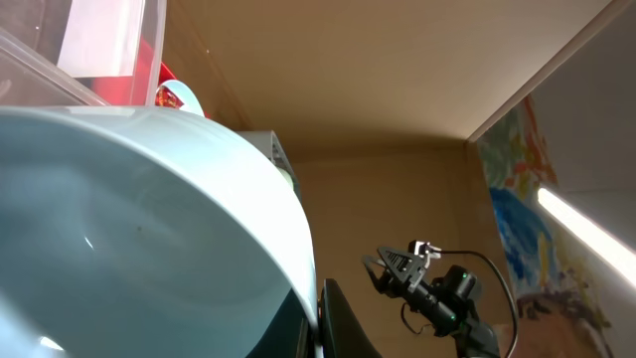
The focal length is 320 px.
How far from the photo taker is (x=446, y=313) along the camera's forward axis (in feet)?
2.014

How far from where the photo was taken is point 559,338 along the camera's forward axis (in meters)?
1.964

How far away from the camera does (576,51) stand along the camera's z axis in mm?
701

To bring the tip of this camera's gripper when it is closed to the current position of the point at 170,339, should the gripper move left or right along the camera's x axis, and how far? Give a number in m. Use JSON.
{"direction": "left", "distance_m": 0.060}

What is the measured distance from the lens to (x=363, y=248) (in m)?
1.144

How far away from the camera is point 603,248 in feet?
5.864

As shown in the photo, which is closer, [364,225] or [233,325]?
[233,325]

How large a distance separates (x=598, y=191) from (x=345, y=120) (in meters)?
2.049

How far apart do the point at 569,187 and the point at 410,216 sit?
1782 millimetres

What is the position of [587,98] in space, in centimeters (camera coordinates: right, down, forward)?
(180.9, -54.5, 213.9)

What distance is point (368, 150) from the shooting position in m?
1.184

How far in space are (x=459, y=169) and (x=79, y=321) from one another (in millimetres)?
1235

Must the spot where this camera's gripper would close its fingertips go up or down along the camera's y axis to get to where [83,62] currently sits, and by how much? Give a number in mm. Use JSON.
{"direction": "up", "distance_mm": 125}

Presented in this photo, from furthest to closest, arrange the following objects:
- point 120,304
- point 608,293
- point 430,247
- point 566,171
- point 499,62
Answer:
point 566,171, point 608,293, point 499,62, point 430,247, point 120,304

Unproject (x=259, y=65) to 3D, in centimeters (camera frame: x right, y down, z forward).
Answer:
(-12.5, -24.6, 68.7)

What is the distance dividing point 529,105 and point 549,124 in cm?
21.4

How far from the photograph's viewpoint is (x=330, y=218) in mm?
1187

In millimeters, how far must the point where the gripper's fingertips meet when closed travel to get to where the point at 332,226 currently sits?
1092

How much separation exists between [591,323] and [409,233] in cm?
173.7

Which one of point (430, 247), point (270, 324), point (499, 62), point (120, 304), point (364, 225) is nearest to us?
point (270, 324)

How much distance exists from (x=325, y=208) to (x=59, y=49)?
39.32 inches

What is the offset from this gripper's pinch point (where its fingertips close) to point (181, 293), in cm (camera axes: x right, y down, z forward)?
(-5.7, 1.5, 4.1)

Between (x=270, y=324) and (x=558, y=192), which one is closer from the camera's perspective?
(x=270, y=324)

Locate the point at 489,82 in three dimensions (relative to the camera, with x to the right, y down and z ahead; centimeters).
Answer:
(43.6, -25.0, 81.6)

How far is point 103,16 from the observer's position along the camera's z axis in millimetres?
260

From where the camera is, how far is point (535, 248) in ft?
6.977
